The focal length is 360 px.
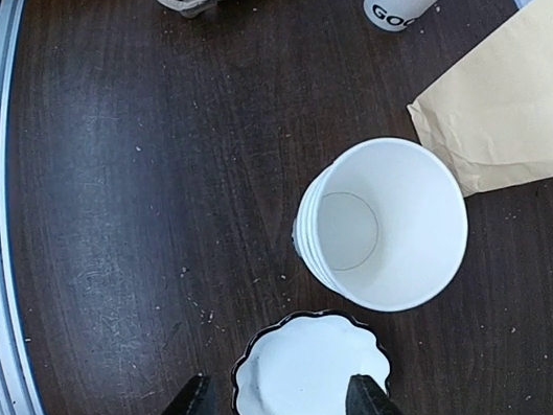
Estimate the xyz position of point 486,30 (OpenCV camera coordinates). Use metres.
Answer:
(0.287, -0.241, 0.385)

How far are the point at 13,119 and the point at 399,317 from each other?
18.04 inches

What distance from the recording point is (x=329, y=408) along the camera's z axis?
0.993 ft

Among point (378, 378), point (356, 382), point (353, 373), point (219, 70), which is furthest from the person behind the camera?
point (219, 70)

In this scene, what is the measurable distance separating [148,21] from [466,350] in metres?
0.50

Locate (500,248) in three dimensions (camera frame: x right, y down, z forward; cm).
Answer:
(25.7, 4.7, 35.1)

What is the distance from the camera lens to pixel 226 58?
0.34 metres

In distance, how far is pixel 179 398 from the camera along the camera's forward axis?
0.08 meters

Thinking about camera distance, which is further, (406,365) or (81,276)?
(406,365)

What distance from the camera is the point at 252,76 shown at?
1.107 feet

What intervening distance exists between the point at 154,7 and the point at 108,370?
382 millimetres

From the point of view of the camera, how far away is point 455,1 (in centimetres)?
38.3

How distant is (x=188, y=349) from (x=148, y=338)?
39mm

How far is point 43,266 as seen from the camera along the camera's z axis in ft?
0.97

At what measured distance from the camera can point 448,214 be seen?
0.617 feet

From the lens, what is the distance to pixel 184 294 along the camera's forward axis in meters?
0.31

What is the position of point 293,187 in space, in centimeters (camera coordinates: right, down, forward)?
(1.6, -1.8, 33.0)

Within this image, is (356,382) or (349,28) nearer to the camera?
(356,382)

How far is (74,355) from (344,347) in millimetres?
262

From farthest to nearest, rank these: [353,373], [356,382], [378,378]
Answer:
[353,373]
[378,378]
[356,382]

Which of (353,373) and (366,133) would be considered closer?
(353,373)

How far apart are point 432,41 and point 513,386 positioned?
0.44 metres

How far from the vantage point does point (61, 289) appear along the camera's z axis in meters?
0.29
